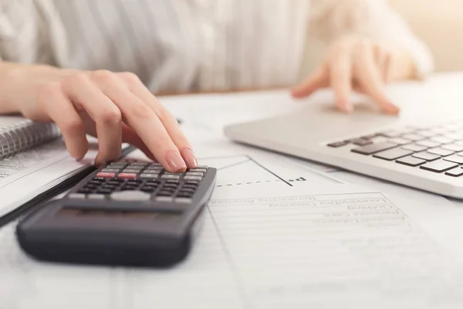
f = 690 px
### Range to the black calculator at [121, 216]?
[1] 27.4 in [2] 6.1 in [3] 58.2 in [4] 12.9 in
4

